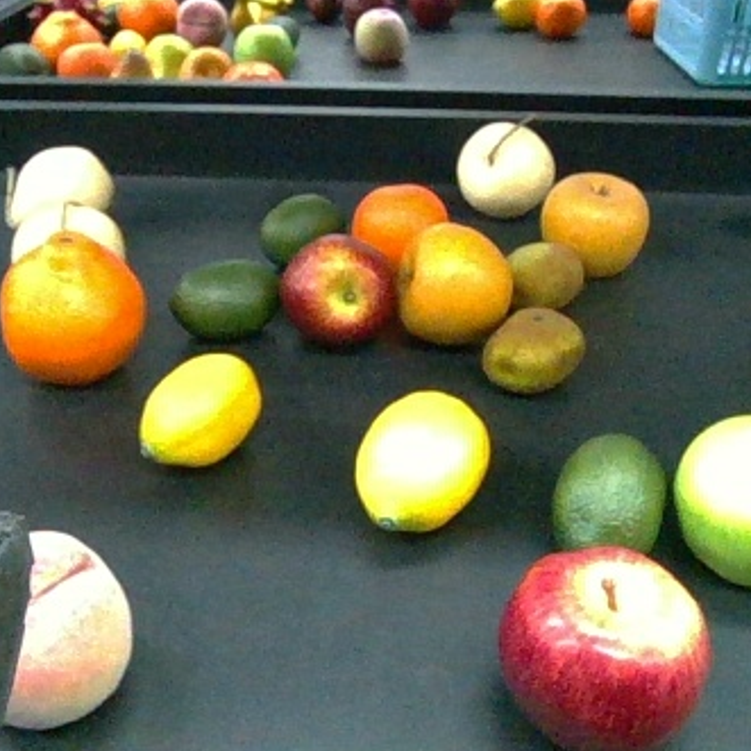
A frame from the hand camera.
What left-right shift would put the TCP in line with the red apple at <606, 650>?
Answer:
I'd say 4.0 in to the right.
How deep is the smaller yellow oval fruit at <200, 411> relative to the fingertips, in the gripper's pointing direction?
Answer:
Close to 14.3 in.
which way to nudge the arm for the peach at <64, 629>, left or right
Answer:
It's left for the peach at <64, 629>.
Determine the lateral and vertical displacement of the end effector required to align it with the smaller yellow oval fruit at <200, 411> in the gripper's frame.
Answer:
Move the gripper 3.1 in to the left and 9.0 in down.
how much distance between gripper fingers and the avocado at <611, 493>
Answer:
15.3 in.
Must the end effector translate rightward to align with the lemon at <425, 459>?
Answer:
yes
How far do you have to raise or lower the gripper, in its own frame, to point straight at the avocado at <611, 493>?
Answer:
The up/down move of the end effector in its own frame that lines it up with the avocado at <611, 493> is 8.8 in down.
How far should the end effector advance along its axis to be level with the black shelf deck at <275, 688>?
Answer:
7.9 in in the pointing direction.
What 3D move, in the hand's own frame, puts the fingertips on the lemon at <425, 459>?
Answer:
In the gripper frame, the offset from the fingertips to the lemon at <425, 459> is 1.9 in to the right, 8.9 in down and 12.4 in forward.
